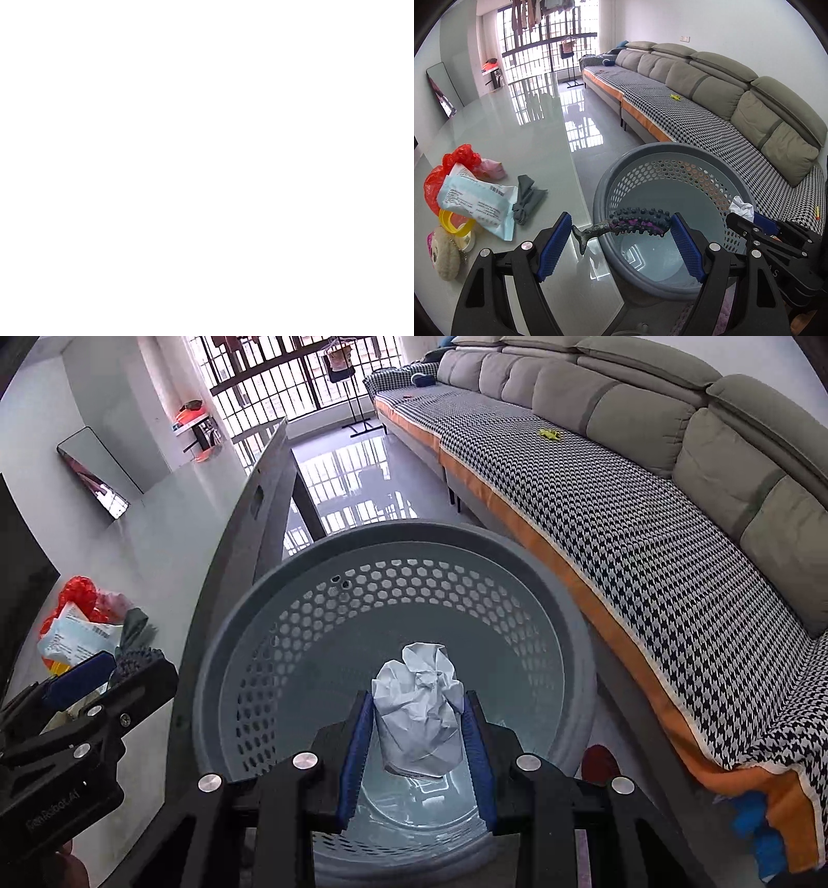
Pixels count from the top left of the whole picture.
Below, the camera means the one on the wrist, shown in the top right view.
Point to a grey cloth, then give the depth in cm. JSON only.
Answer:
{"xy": [527, 199], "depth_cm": 16.2}

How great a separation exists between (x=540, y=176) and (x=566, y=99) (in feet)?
8.434

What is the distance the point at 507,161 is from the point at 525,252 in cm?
23.2

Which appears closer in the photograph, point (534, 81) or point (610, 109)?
point (534, 81)

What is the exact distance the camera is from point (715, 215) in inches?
11.40

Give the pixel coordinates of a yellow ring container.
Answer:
(453, 224)

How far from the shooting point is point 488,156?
9.22 inches

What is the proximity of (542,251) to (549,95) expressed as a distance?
510 mm

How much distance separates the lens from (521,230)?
0.486 ft

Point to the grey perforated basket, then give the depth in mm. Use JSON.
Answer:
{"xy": [662, 155], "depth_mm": 297}

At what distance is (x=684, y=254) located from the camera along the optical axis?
0.082 metres

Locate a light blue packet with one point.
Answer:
[476,201]

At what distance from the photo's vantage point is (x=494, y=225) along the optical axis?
0.123 m

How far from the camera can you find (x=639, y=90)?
120.9cm

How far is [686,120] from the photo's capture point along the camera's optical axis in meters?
0.882

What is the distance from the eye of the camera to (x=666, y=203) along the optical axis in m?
0.372

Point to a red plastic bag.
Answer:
(453, 160)

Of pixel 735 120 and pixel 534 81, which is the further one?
pixel 735 120

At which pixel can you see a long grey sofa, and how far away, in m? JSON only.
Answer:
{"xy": [725, 103], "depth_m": 0.969}

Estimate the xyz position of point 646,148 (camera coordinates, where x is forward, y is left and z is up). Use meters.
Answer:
(0.279, -0.045, 0.044)

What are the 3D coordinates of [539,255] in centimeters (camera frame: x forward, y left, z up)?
(6.4, 4.1, -4.1)

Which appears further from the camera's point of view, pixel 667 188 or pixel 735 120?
pixel 735 120

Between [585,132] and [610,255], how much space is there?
1592 mm
